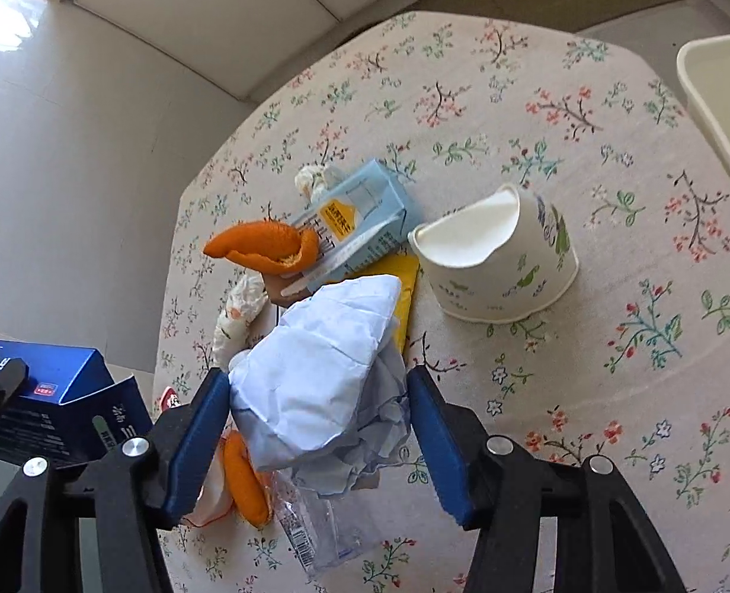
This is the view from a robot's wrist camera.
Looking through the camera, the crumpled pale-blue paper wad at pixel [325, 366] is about 3.8 in away.
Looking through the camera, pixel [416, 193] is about 10.3 in away.
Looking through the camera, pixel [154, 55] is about 27.3 in away.
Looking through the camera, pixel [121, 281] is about 21.4 in away.
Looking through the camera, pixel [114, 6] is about 20.8 in away.
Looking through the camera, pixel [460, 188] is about 9.4 in away.
